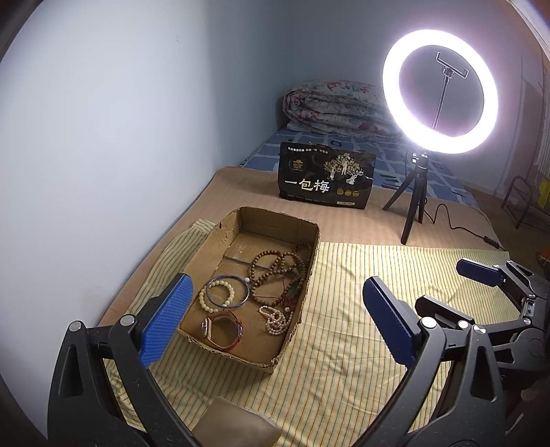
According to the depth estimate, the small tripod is 389mm from the camera.
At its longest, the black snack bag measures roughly 238mm.
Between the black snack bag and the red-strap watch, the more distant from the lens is the black snack bag.
